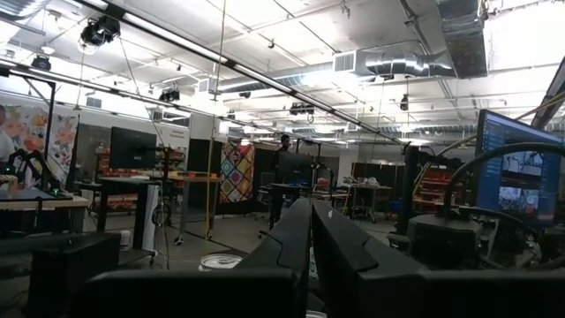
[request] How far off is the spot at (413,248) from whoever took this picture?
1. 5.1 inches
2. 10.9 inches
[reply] 2
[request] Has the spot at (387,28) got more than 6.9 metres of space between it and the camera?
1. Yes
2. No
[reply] 2
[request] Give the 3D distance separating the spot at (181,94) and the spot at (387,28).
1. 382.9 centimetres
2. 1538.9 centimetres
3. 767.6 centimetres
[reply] 1
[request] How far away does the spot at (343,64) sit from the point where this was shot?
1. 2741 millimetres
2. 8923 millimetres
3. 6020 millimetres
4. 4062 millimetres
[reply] 4
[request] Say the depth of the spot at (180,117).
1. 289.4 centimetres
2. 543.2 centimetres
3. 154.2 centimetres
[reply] 2
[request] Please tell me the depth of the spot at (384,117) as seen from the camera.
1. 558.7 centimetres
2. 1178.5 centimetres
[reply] 1
